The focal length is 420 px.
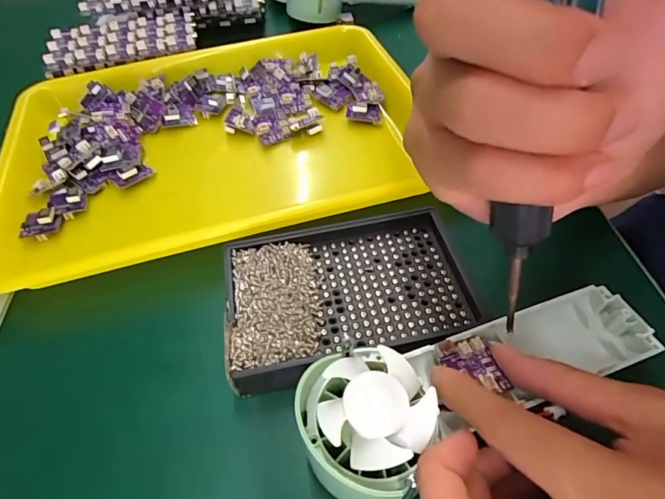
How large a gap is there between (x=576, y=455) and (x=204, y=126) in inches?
13.84

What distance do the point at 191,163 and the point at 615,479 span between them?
0.333m

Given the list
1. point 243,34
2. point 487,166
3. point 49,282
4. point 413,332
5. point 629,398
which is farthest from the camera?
point 243,34

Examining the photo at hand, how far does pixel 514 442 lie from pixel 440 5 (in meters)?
0.138

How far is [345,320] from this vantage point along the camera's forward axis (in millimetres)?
234

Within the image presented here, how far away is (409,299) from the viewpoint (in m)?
0.241

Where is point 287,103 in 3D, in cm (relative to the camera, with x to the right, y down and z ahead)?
(-4.0, -12.9, 37.5)

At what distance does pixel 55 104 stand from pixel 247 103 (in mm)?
177

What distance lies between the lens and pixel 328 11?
0.475m

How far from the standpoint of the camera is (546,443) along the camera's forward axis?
0.140m

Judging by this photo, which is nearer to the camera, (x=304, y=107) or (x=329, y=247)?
(x=329, y=247)

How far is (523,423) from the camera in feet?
0.486

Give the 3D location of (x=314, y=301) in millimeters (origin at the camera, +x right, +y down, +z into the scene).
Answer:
(-11, 30, 240)

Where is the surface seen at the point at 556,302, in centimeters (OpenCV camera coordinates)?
(11.7, 2.8, 22.3)

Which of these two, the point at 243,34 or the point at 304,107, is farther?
the point at 243,34

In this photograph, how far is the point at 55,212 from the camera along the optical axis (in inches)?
11.70

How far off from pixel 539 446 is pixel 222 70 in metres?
0.405

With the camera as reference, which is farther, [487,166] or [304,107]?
[304,107]

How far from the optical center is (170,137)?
0.364m

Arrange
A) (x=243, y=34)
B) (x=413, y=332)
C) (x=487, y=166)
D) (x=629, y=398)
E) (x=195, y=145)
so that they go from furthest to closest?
1. (x=243, y=34)
2. (x=195, y=145)
3. (x=413, y=332)
4. (x=629, y=398)
5. (x=487, y=166)

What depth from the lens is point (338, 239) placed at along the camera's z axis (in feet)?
0.887

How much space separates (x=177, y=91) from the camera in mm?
379

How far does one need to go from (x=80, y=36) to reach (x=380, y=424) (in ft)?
1.538
